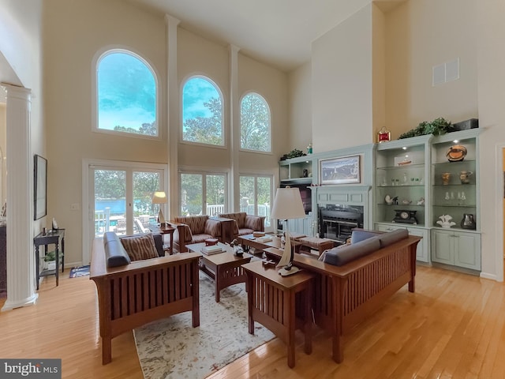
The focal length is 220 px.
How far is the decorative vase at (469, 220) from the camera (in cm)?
394.9
